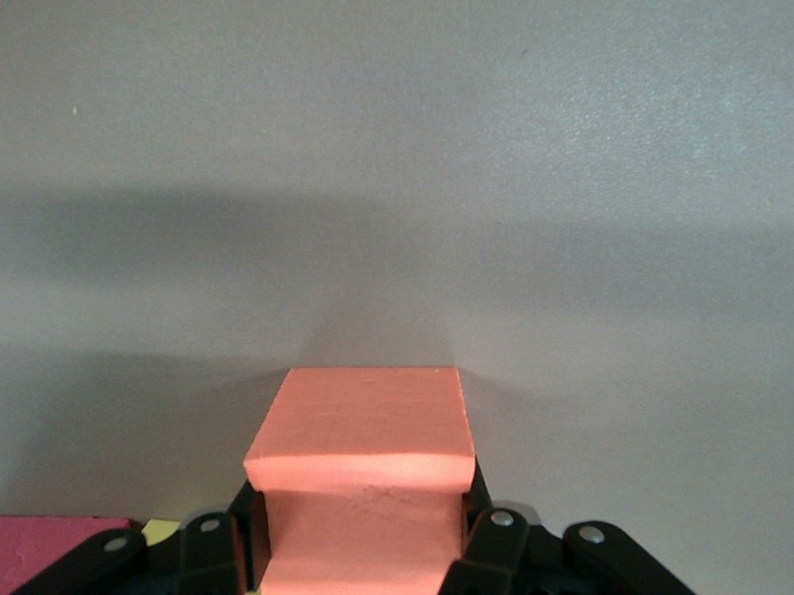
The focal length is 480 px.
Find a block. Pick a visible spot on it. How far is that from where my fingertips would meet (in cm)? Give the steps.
Where the fingertips would meet: pixel (368, 474), depth ≈ 16.4 cm
Block: pixel (360, 459), depth ≈ 12.7 cm
Ahead = object depth − fingertip depth = 12.7 − 16.4 = -3.7 cm
Right of the fingertips ≈ 0.0 cm
Down from the fingertips ≈ -1.7 cm
Total distance = √(ahead² + right² + down²) = √((-3.7)² + 0.0² + (-1.7)²) = 4.1 cm
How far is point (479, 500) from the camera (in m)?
0.13
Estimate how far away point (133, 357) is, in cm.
18.1
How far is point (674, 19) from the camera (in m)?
0.15
